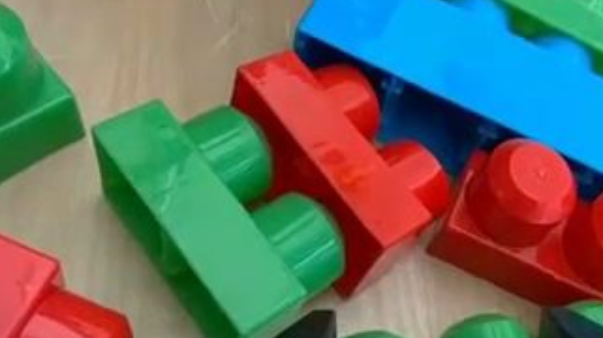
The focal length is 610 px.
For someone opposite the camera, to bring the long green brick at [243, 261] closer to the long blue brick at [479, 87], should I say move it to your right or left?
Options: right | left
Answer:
left
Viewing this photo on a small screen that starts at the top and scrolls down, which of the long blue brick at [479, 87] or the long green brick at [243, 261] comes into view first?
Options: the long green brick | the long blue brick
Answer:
the long blue brick
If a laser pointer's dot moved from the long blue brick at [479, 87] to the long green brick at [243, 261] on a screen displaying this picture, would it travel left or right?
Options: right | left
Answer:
left
